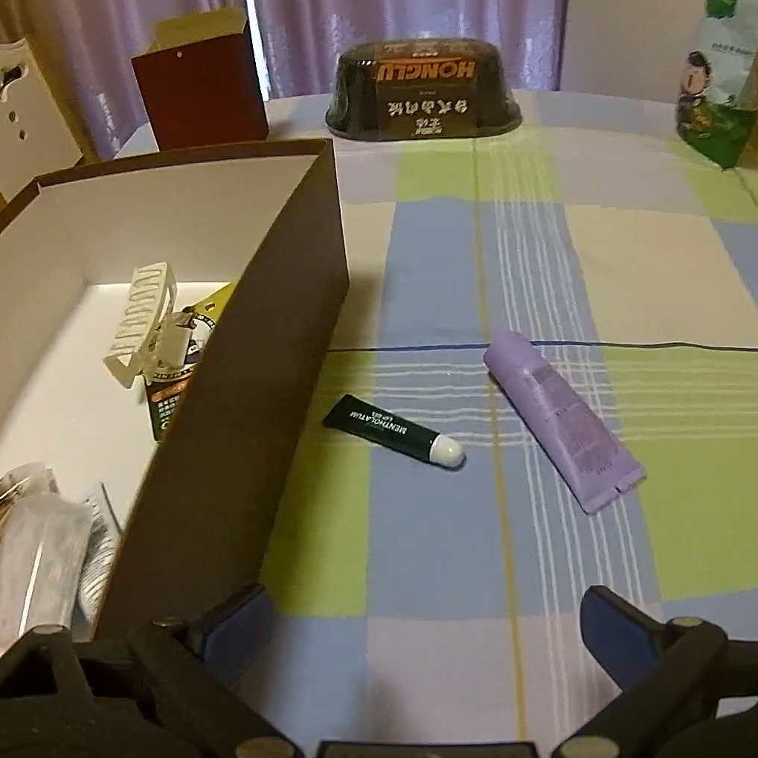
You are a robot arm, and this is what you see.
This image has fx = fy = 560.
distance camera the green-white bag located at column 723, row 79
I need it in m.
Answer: 0.412 m
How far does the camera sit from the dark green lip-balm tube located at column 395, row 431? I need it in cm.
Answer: 29.7 cm
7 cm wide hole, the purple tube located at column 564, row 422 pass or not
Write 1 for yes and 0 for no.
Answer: 1
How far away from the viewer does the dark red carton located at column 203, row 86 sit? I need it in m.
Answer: 0.415 m
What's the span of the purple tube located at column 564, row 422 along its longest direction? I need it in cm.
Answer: 11.5 cm
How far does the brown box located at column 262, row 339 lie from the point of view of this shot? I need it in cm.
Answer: 23.8 cm
